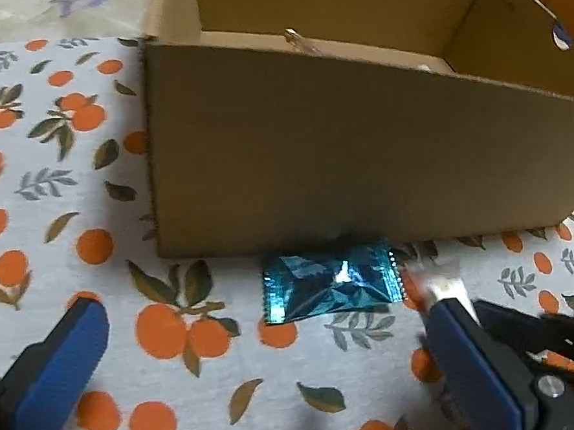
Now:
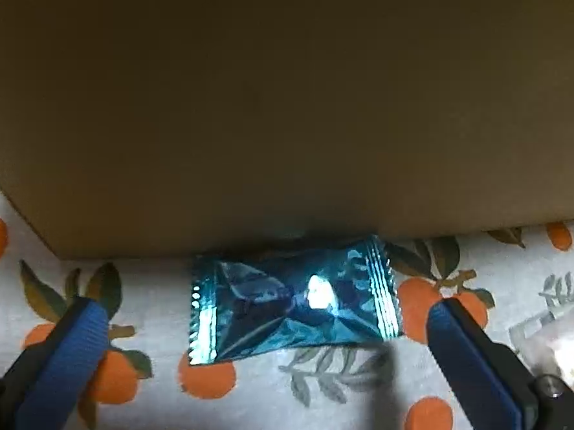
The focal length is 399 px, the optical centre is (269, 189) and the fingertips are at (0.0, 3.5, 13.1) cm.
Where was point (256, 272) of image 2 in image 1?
[307, 261]
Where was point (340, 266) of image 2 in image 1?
[361, 256]
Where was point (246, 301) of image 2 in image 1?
[302, 280]
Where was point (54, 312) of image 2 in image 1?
[161, 296]
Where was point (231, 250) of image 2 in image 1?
[289, 248]
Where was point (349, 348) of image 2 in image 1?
[369, 312]
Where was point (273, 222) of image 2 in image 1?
[321, 226]
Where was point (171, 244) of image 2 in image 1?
[250, 243]
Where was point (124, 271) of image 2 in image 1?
[213, 266]
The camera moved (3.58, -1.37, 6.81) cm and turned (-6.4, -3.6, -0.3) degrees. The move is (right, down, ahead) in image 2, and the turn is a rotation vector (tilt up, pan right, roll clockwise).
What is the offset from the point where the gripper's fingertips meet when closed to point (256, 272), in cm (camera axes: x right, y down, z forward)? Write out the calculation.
Match in image 1: (307, 261)
Lens distortion: small
Corrected for the turn = (307, 261) rotated by (6.4, 3.6, 0.3) degrees = (332, 216)
Parallax in x = 332 - 256 = 76 px
Pixels from centre = 332 - 269 = 63 px
Depth = (focal length * move right - pixels from centre * move ahead) / parallax = (399 * 3.58 - 63 * 6.81) / 76 = (1428.42 - 429.03) / 76 = 999.39 / 76 = 13.1 cm
Right of the camera = (x - centre x) * depth / focal length = (256 - 269) * 13.1 / 399 = -0.4 cm
Down from the camera = (y - centre y) * depth / focal length = (272 - 189) * 13.1 / 399 = 2.7 cm
Offset = (right, down, depth) - fingertips = (-0.4, 2.7, 13.1) - (0.0, 3.5, 13.1) = (-0.4, -0.8, 0.0) cm
Is that point where the fingertips would close? yes
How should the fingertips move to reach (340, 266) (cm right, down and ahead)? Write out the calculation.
Match in image 1: (361, 256)
Lens distortion: small
Corrected for the turn = (361, 256) rotated by (6.4, 3.6, 0.3) degrees = (386, 212)
Parallax in y = 212 - 266 = -54 px
Pixels from centre = 212 - 189 = 23 px
Depth = (focal length * move down - pixels from centre * move ahead) / parallax = (399 * (-1.37) - 23 * 6.81) / (-54) = (-546.63 - 156.63) / (-54) = -703.26 / (-54) = 13.0 cm
Right of the camera = (x - centre x) * depth / focal length = (340 - 269) * 13.0 / 399 = 2.3 cm
Down from the camera = (y - centre y) * depth / focal length = (266 - 189) * 13.0 / 399 = 2.5 cm
Offset = (right, down, depth) - fingertips = (2.3, 2.5, 13.0) - (0.0, 3.5, 13.1) = (2.3, -1.0, -0.1) cm
Is that point where the fingertips would close? maybe
